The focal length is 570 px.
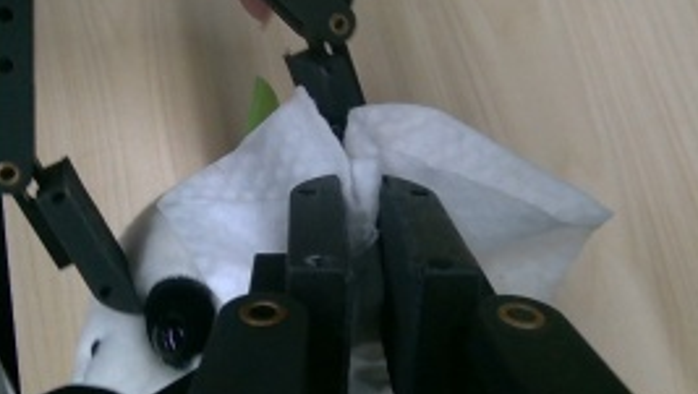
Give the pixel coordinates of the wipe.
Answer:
(409,173)

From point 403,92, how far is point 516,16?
0.197 ft

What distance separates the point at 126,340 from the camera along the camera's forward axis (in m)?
0.13

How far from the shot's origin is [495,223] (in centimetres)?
11.3

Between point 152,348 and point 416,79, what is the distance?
17.1cm

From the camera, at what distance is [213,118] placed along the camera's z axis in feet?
0.82

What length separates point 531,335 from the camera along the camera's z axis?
66 millimetres

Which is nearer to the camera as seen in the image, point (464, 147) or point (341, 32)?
point (464, 147)

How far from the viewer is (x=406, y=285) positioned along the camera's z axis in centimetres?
7.9

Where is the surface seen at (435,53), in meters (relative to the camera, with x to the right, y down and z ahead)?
(0.038, -0.064, 0.253)

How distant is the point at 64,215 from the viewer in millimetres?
124

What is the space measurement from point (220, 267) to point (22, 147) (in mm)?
50

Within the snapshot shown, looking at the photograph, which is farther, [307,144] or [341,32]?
[341,32]

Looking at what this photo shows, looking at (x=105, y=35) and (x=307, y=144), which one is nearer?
(x=307, y=144)

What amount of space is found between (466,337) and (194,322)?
6.2 centimetres

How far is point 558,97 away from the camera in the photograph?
0.808ft

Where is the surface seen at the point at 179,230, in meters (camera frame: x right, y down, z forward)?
(-0.040, 0.008, 0.129)

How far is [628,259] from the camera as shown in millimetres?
233
